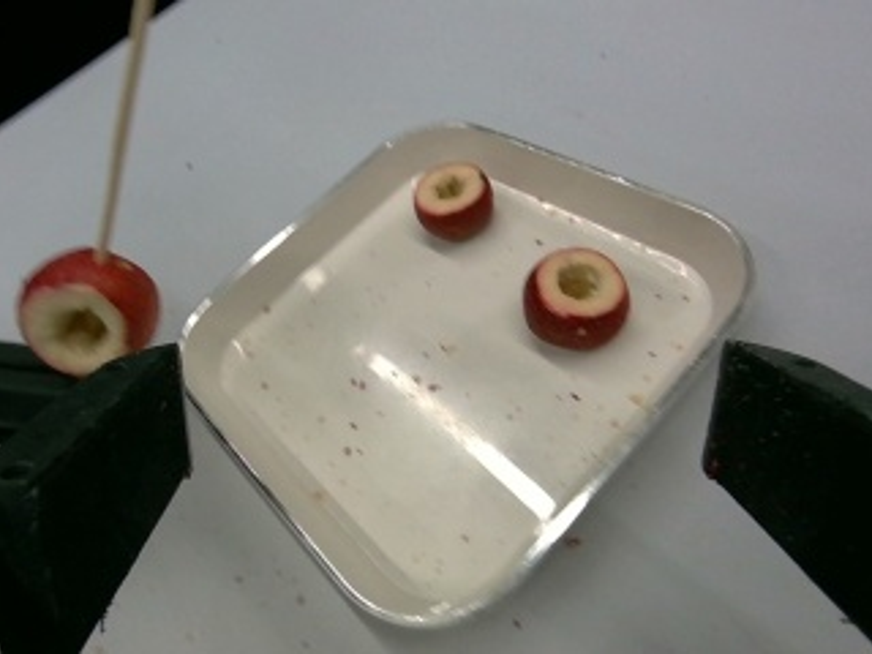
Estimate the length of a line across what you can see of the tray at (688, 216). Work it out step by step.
True size ~ 15.1 cm
Edges: (286, 518), (623, 181)
Size in the image = sqrt((623 - 286)**2 + (518 - 181)**2) = 477 px
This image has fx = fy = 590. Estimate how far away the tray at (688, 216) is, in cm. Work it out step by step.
Distance from the camera = focal length * true size / size in the image = 590 * 15.1 / 477 = 18.7 cm
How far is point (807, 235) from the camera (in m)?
0.184
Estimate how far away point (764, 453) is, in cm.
8.3
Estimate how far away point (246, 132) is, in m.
0.325
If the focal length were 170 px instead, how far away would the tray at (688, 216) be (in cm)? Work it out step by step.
Distance from the camera = focal length * true size / size in the image = 170 * 15.1 / 477 = 5.4 cm
